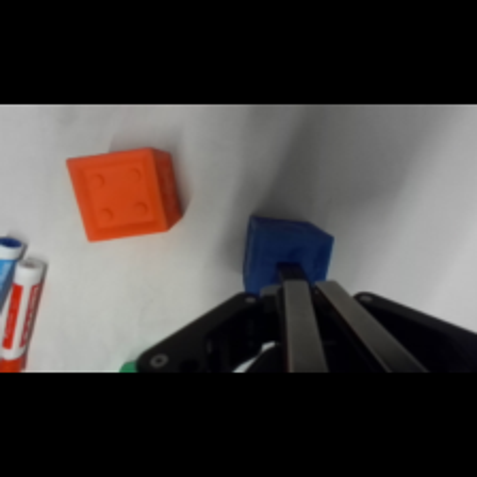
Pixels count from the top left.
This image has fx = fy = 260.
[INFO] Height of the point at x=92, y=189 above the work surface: 0.048 m.
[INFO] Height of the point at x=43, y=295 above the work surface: 0.000 m.
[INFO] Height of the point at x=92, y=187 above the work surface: 0.048 m.
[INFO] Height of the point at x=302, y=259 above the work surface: 0.050 m.
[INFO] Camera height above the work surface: 0.218 m.
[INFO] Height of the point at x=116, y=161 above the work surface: 0.048 m.
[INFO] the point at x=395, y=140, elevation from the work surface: 0.000 m.
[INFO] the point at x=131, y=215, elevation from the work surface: 0.047 m.
